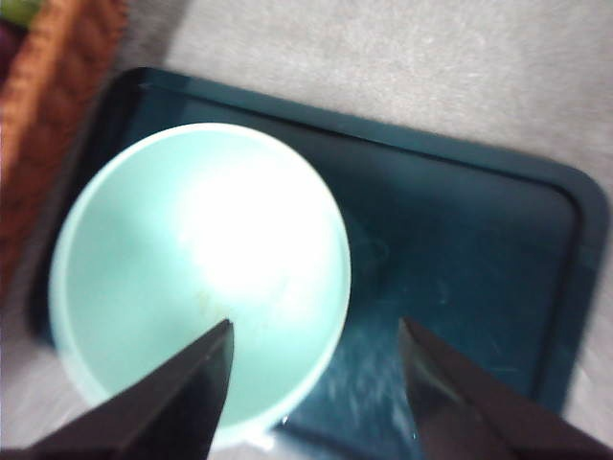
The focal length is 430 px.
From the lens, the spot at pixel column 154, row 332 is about 201 mm away.
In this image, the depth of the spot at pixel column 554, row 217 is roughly 194 mm.
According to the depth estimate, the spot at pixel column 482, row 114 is 210 mm from the camera.
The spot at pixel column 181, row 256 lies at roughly 217 mm from the camera.
